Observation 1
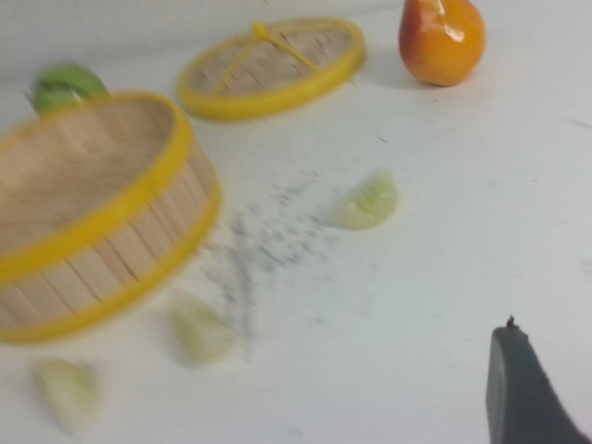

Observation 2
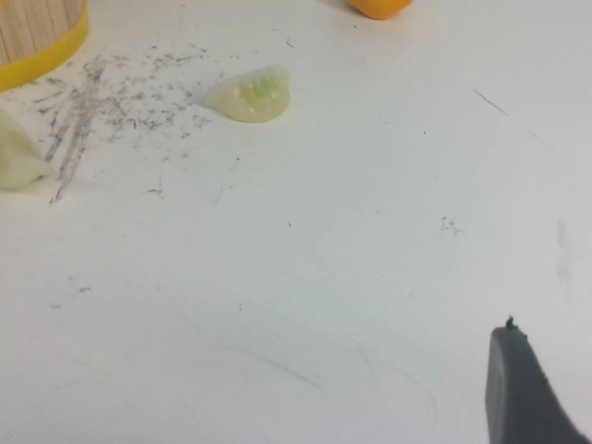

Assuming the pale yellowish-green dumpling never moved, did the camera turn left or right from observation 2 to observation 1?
left
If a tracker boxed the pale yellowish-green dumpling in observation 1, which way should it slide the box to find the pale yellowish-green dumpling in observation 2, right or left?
left
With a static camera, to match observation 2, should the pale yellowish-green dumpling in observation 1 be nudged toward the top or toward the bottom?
toward the top
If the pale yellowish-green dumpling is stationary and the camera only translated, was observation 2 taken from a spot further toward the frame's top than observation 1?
no
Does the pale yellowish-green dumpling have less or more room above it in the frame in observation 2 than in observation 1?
less
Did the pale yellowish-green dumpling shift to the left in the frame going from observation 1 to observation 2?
yes
